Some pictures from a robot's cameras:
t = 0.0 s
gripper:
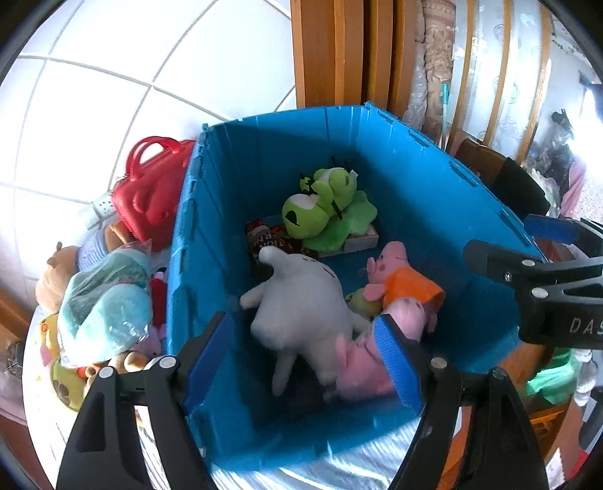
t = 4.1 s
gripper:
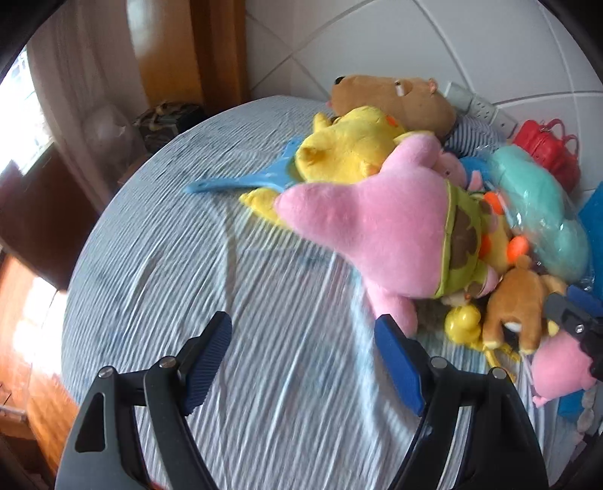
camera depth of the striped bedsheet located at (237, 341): 0.250 m
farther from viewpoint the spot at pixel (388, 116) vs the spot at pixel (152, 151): the spot at pixel (152, 151)
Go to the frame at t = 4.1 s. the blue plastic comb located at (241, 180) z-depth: 0.361 m
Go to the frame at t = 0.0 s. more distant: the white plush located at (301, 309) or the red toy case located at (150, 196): the red toy case
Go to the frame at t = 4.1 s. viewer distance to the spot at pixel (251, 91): 0.656 m
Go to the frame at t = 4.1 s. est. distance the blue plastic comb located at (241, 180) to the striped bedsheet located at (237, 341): 0.250 m
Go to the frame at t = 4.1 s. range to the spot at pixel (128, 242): 0.309 m
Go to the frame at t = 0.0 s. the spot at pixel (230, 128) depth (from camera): 0.447 m
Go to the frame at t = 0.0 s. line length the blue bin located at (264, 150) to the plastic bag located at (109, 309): 0.469 m
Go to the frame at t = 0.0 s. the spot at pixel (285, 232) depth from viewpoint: 0.568 m
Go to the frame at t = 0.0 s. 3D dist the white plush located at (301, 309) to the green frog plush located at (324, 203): 0.282 m
